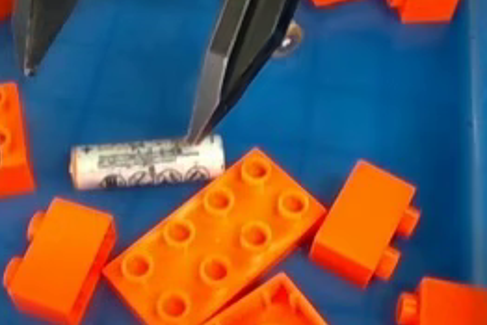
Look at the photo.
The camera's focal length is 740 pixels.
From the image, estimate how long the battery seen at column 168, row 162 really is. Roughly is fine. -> 5cm
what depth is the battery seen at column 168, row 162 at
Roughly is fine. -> 22cm
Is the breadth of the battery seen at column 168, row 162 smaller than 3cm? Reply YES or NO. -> YES
